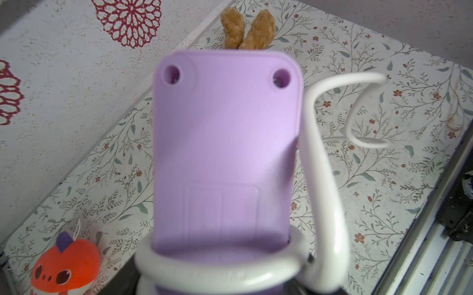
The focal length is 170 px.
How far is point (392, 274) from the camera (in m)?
0.304
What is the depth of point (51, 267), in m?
0.322
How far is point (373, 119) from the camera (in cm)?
38.7
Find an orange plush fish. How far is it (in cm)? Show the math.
Location: (64, 273)
Edges: (37, 261), (98, 270)
Apparent span = √((98 − 37)² + (270 − 261)²) = 62 px
Physical span ≈ 12.0 cm
Depth = focal length × physical span ÷ apparent span = 170 × 12.0 ÷ 62 = 32.9 cm
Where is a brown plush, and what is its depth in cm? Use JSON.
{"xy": [261, 33], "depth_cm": 37.8}
